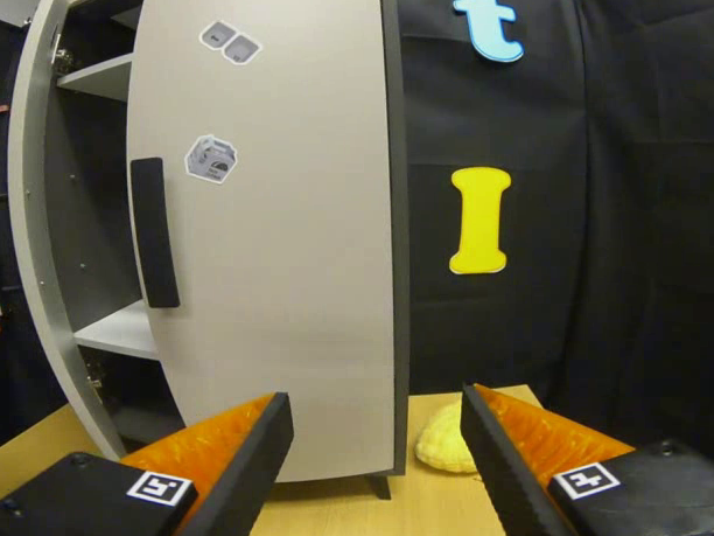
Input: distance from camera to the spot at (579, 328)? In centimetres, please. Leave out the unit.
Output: 111.6
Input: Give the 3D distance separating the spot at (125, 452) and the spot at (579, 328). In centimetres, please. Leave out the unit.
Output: 132.2
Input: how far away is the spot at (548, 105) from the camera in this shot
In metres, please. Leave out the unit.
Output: 0.965
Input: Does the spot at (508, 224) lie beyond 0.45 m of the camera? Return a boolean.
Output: true
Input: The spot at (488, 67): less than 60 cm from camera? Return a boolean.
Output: false
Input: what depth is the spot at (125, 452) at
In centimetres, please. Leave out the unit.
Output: 49.5
